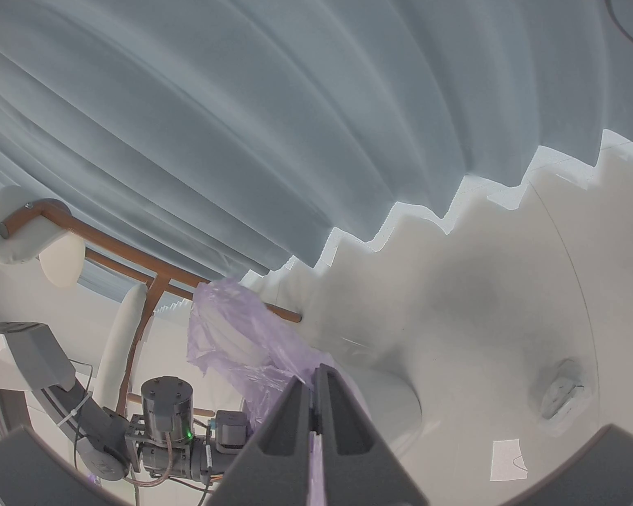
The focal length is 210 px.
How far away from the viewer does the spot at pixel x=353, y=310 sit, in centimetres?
49.7 cm
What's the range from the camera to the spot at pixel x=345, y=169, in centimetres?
41.5 cm
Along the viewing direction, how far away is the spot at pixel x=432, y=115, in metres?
0.285 m
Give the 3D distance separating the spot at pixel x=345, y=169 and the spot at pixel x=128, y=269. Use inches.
26.7 in
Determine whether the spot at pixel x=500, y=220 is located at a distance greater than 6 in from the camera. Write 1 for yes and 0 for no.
1
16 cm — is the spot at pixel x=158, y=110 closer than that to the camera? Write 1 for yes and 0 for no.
0
